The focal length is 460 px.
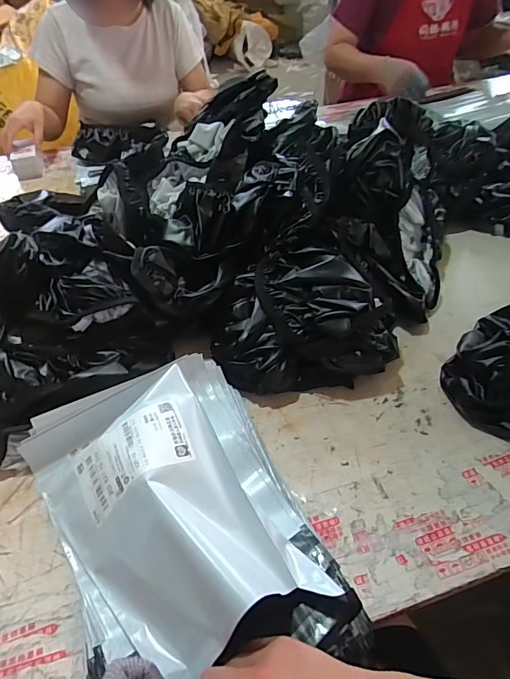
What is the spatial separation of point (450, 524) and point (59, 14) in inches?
55.99

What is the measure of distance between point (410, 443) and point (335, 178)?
416mm

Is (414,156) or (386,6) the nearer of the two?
(414,156)

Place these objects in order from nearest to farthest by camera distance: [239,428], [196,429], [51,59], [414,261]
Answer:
[196,429]
[239,428]
[414,261]
[51,59]

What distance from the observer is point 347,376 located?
1.950 ft

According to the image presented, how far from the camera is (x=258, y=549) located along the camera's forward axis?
40.1 cm

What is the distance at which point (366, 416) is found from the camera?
0.572 metres

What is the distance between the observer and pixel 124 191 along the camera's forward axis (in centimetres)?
71.2

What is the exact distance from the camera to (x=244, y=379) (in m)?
0.577

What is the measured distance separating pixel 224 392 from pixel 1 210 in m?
0.598

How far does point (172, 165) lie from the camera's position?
77.3 cm

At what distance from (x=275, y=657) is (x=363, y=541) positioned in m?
0.161

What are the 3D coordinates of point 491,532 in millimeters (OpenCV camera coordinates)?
(241, 197, 465)

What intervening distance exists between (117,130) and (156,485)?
92.0cm

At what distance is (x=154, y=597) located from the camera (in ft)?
1.283

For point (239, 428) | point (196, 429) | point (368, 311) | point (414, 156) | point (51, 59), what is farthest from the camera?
point (51, 59)

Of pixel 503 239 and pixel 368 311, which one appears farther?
pixel 503 239

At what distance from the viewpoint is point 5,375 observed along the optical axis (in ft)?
1.736

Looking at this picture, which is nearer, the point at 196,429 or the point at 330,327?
the point at 196,429

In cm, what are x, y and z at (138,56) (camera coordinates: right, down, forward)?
(-32.1, -77.7, 125.4)

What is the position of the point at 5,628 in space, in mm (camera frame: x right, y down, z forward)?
(-229, 266, 419)

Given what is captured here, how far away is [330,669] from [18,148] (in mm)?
1183

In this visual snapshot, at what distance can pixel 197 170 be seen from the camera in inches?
30.32
